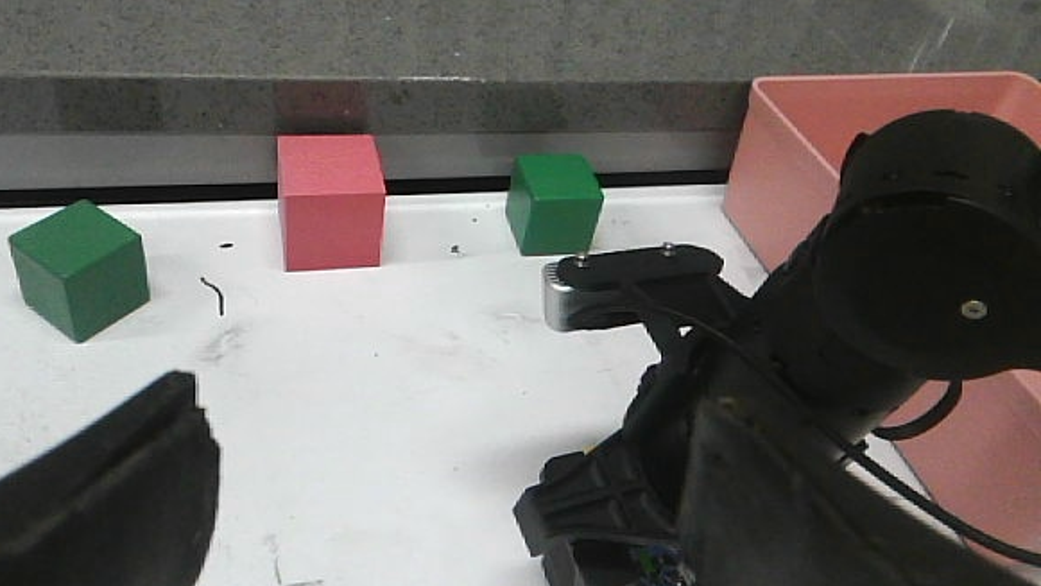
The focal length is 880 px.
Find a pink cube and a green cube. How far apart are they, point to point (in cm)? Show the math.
Pink cube: at (330, 178), depth ~ 52.1 cm
Green cube: at (79, 258), depth ~ 46.1 cm
Offset across the image ~ 12.9 cm
Depth offset = 52.1 - 46.1 = 6.0 cm
Distance = sqrt(offset across the image**2 + depth offset**2) = sqrt(12.9**2 + 6.0**2) = 14.2 cm
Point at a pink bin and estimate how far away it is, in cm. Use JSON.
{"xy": [979, 463], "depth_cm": 43.5}
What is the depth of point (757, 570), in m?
0.095
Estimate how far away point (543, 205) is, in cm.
55.7
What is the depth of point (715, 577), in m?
0.104
